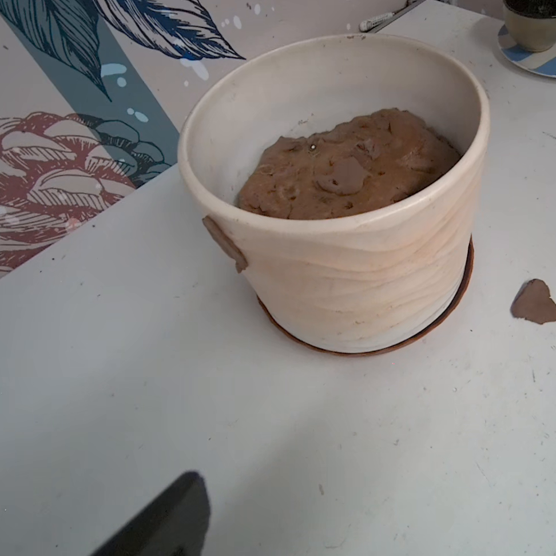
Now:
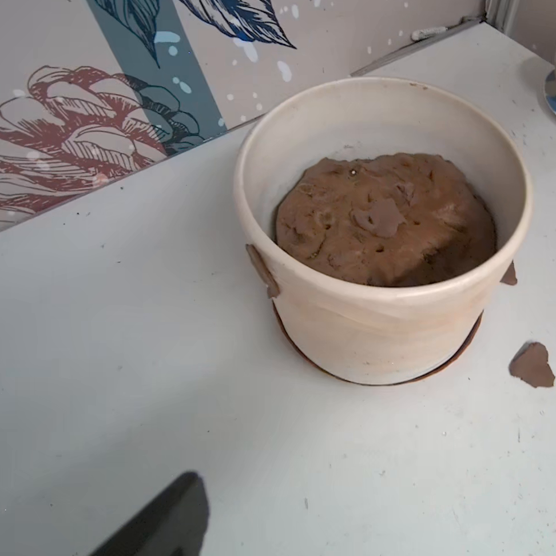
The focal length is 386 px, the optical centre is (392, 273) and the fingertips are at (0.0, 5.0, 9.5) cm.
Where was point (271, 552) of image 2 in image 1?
[291, 545]
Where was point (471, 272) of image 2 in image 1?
[435, 184]
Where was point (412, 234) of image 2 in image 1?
[379, 184]
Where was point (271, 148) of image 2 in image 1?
[218, 130]
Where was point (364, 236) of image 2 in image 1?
[330, 198]
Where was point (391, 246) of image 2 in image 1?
[359, 201]
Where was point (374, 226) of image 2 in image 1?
[339, 186]
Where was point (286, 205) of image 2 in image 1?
[248, 188]
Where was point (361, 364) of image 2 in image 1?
[351, 326]
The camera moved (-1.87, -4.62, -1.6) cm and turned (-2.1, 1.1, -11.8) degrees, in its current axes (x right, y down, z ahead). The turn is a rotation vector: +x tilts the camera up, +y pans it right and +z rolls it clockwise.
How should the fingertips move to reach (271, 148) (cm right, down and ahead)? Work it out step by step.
Same point in image 1: (218, 130)
Lens distortion: small
Without the rotation = (218, 130) rotated by (2.1, -1.1, 11.8) degrees = (241, 78)
Parallax in y = 78 - 148 = -70 px
Pixels from centre = 78 - 273 = -195 px
Depth = (focal length * move down - pixels from centre * move ahead) / parallax = (386 * (-4.62) - (-195) * (-1.6)) / (-70) = (-1783.32 - 312) / (-70) = -2095.32 / (-70) = 29.9 cm
Right of the camera ≈ -9.3 cm
Down from the camera ≈ -9.0 cm
From the fingertips = (right, down, depth) - fingertips = (-9.3, -9.0, 29.9) - (0.0, 5.0, 9.5) = (-9.3, -14.0, 20.4) cm
Is that point where the fingertips would close? no
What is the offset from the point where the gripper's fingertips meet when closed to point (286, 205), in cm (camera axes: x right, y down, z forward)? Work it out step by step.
Same point in image 1: (248, 188)
Lens distortion: small
Without the rotation = (248, 188) rotated by (2.1, -1.1, 11.8) degrees = (260, 143)
Parallax in y = 143 - 205 = -62 px
Pixels from centre = 143 - 273 = -130 px
Depth = (focal length * move down - pixels from centre * move ahead) / parallax = (386 * (-4.62) - (-130) * (-1.6)) / (-62) = (-1783.32 - 208) / (-62) = -1991.32 / (-62) = 32.1 cm
Right of the camera ≈ -8.8 cm
Down from the camera ≈ -5.3 cm
From the fingertips = (right, down, depth) - fingertips = (-8.8, -5.3, 32.1) - (0.0, 5.0, 9.5) = (-8.8, -10.3, 22.6) cm
Is that point where the fingertips would close? no
